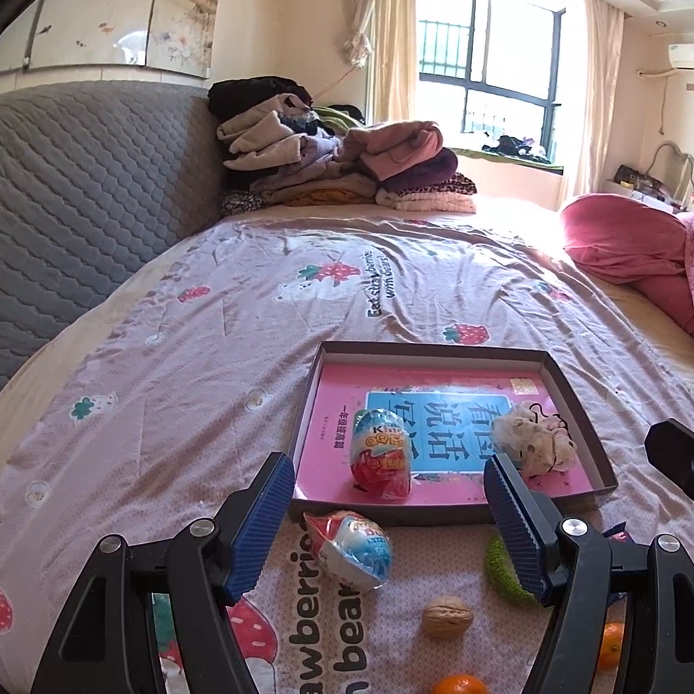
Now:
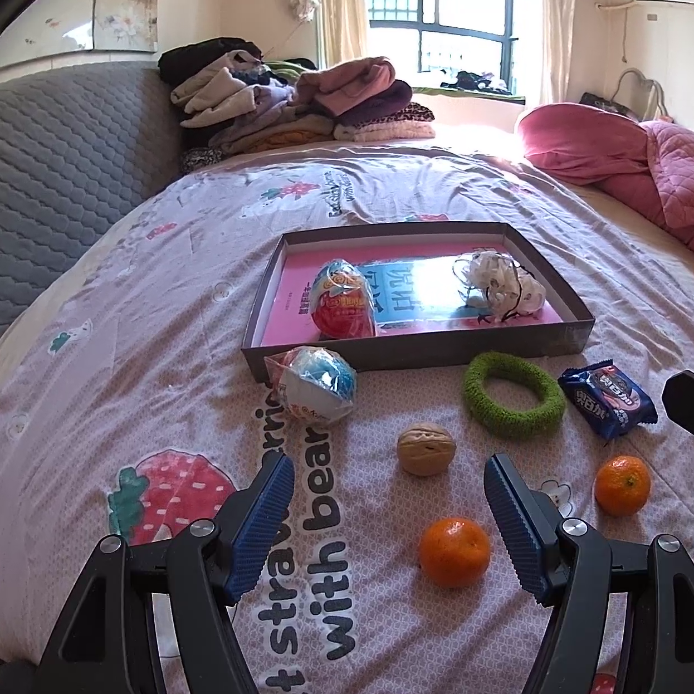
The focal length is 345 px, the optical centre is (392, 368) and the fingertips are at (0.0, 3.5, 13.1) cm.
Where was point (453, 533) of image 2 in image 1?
[460, 691]
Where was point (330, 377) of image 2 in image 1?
[370, 559]
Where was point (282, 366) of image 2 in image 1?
[325, 537]
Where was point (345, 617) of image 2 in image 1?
out of view
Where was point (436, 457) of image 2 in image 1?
[456, 629]
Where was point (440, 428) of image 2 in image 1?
[462, 599]
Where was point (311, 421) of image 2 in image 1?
[347, 584]
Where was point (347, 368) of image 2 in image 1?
[386, 545]
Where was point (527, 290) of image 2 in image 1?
[561, 458]
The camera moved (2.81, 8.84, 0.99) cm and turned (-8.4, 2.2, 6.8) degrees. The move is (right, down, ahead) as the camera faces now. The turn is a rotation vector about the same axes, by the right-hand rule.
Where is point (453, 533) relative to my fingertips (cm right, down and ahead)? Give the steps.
Same point in image 1: (460, 691)
Lens distortion: too large to triangulate
Depth: about 15.9 cm
Right of the camera: about 3.1 cm
Down from the camera: about 8.4 cm
Offset = (right, down, depth) - fingertips = (3.1, 8.4, 15.9) - (0.0, 3.5, 13.1) = (3.1, 4.9, 2.8) cm
Would the fingertips close on that exact spot? no
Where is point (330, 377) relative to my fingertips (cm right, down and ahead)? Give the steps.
Same point in image 1: (370, 559)
Lens distortion: too large to triangulate
Depth: about 20.2 cm
Right of the camera = (x - centre x) * depth / focal length = (330 - 392) * 20.2 / 345 = -3.6 cm
Down from the camera = (y - centre y) * depth / focal length = (377 - 368) * 20.2 / 345 = 0.5 cm
Offset = (right, down, depth) - fingertips = (-3.6, 0.5, 20.2) - (0.0, 3.5, 13.1) = (-3.6, -3.0, 7.1) cm
Would the fingertips close on that exact spot? no
